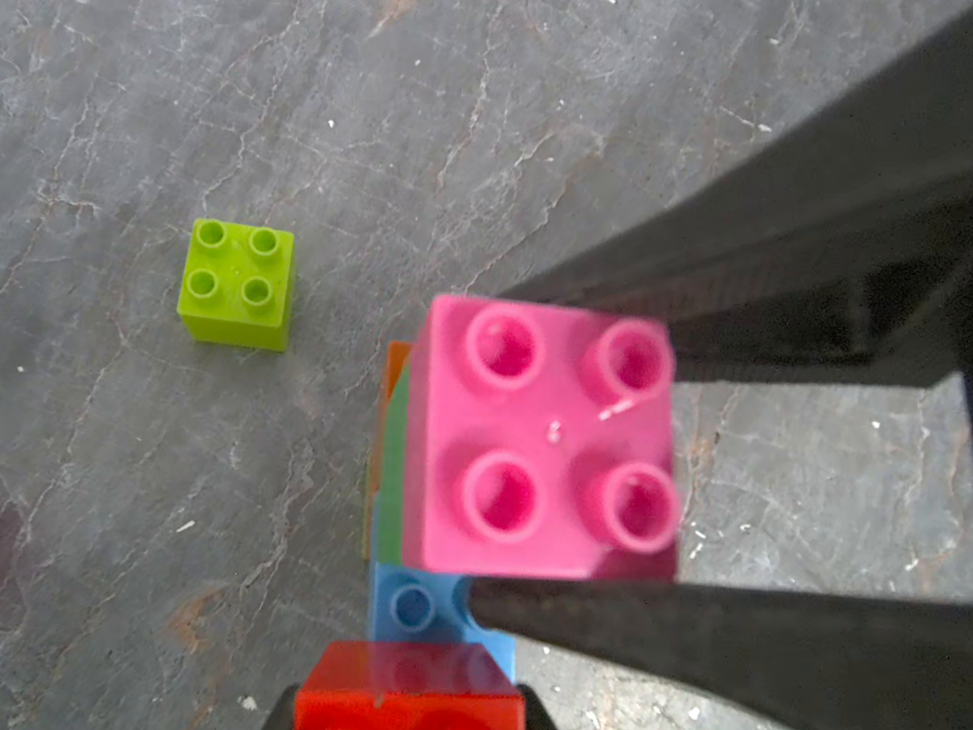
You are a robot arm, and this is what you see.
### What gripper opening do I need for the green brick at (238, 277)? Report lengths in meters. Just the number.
0.033

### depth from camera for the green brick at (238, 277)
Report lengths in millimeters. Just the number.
170

